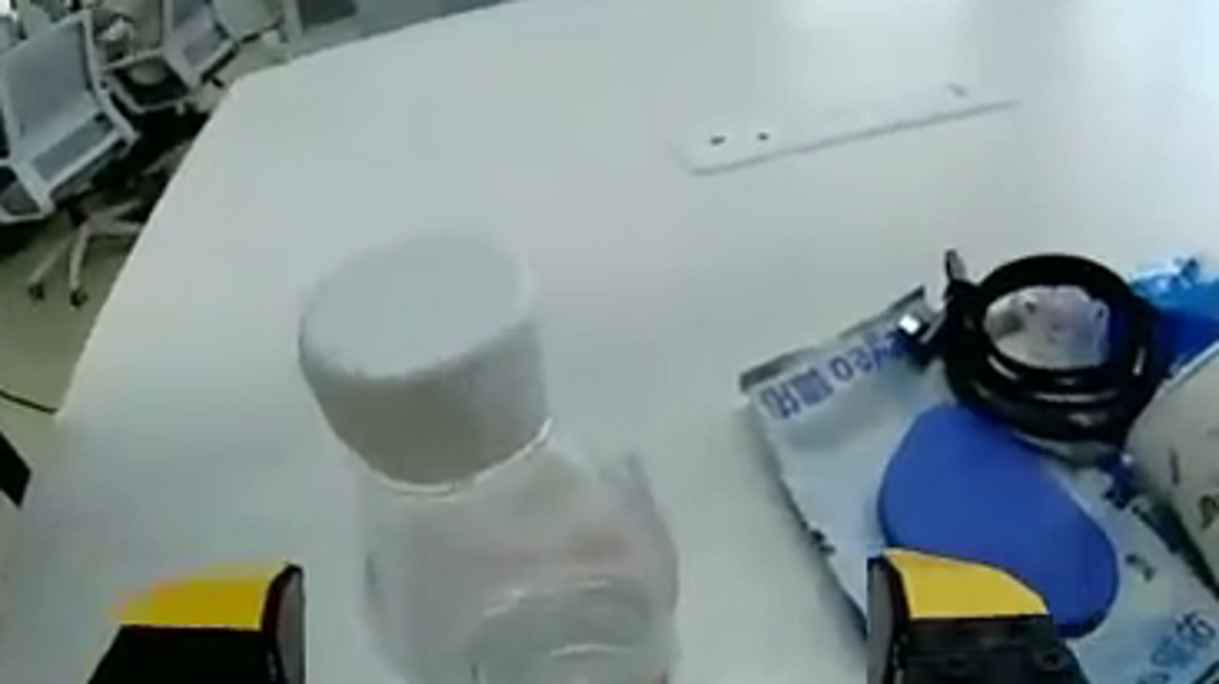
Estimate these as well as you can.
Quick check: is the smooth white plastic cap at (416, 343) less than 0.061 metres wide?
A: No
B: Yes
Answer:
B: Yes
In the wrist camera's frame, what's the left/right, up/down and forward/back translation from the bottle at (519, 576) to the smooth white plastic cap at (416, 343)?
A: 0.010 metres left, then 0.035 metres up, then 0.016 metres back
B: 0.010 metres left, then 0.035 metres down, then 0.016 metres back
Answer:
A: 0.010 metres left, then 0.035 metres up, then 0.016 metres back
